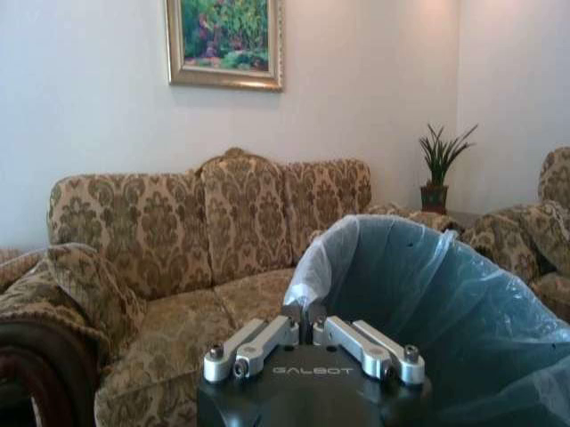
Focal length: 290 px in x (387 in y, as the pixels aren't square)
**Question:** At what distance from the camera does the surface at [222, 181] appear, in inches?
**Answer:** Around 70.2in.

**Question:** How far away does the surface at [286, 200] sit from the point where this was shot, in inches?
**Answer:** It's 77.7in away.

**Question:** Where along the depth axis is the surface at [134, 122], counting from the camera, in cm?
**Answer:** Roughly 177.7cm from the viewpoint.

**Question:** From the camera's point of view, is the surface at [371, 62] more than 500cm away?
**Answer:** no

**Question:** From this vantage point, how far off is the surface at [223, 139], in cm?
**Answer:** Close to 204.0cm.

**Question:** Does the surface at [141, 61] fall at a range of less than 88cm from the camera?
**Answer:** no

